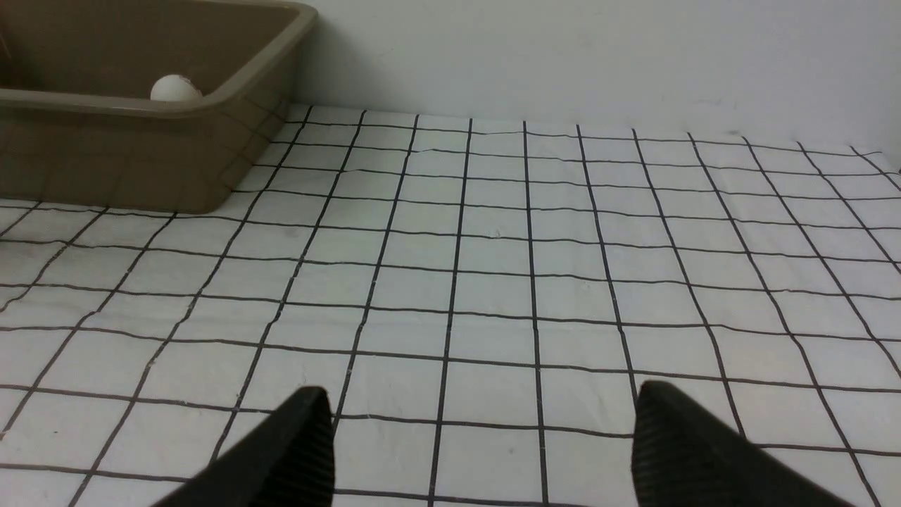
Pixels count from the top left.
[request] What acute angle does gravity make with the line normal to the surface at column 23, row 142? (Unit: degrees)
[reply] 74°
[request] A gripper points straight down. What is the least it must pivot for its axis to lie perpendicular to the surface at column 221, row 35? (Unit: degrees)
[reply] 86°
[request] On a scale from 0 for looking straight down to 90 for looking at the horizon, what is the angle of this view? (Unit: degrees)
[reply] 55°
